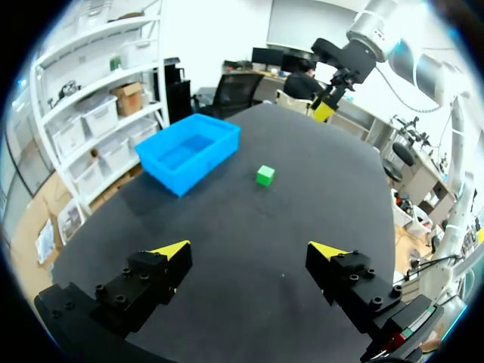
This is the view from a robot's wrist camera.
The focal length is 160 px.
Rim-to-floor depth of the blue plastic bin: 6.8 centimetres
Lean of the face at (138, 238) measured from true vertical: 90 degrees
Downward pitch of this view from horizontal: 45 degrees
